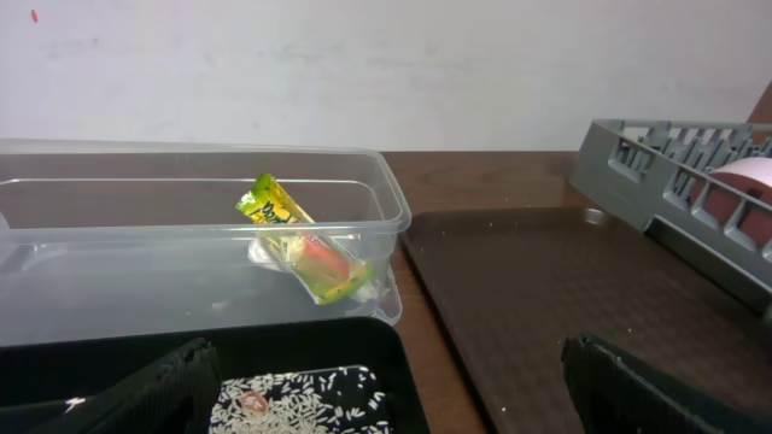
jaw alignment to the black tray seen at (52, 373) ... 19.7 centimetres left; 11.0 centimetres down
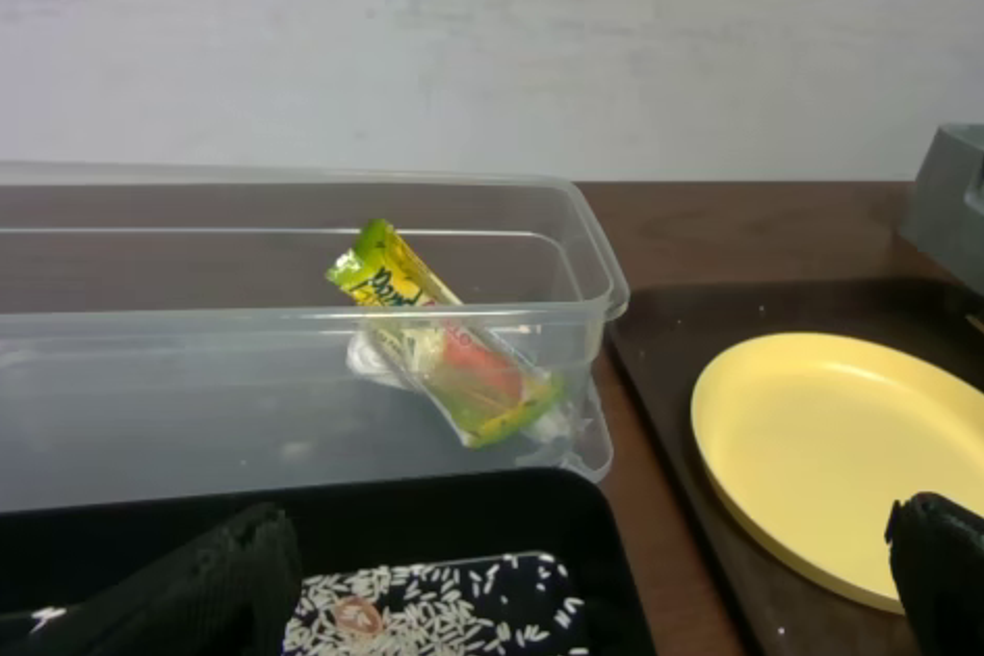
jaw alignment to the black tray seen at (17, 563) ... 19.5 centimetres left; 11.1 centimetres down
